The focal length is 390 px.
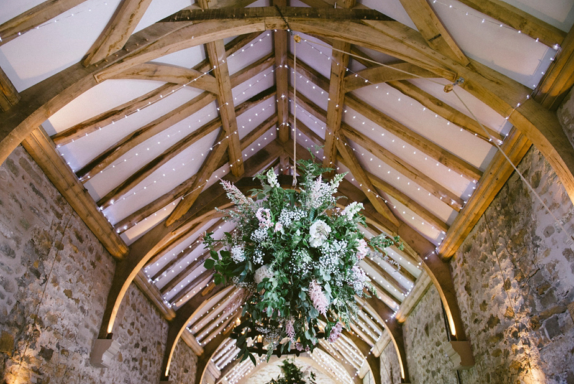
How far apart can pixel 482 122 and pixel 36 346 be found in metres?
4.44

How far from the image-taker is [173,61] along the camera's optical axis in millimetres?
3898

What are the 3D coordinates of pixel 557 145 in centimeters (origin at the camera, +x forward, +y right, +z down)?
(260, 181, -31)

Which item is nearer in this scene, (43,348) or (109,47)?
(109,47)

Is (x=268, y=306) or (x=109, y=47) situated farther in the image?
(x=109, y=47)

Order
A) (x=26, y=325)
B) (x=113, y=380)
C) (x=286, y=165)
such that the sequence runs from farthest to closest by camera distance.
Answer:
(x=286, y=165) → (x=113, y=380) → (x=26, y=325)

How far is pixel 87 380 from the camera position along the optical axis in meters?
4.34

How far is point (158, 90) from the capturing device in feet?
13.2

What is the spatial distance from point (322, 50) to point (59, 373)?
14.3 feet

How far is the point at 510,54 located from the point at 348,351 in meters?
9.38

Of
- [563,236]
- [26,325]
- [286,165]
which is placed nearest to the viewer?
[563,236]

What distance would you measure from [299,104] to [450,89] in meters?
2.79

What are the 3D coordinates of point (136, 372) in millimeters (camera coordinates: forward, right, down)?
(5625, -2170, 2596)

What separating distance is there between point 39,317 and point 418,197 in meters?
4.26

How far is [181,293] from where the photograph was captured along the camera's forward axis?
7.01 metres

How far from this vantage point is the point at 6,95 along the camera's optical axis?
264cm

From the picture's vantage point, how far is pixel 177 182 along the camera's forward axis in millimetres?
5354

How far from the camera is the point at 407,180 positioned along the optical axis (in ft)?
16.0

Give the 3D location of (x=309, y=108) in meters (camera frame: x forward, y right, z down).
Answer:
(5.35, 0.30, -1.14)

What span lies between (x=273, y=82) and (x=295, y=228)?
149 inches

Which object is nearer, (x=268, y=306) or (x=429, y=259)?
(x=268, y=306)

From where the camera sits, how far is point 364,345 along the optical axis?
907cm

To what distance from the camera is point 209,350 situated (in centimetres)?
888
